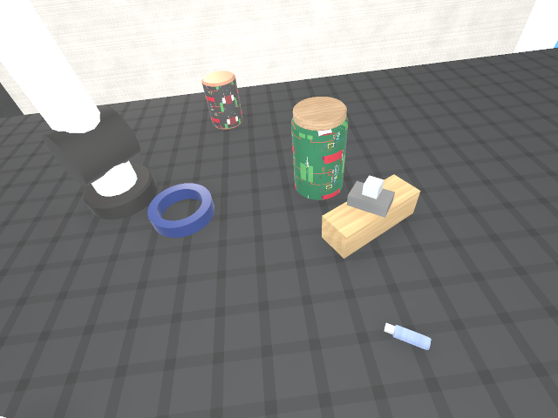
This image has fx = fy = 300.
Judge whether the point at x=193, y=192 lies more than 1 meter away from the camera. no
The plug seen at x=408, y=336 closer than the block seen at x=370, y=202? yes
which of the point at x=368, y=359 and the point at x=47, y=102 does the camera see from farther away point at x=47, y=102
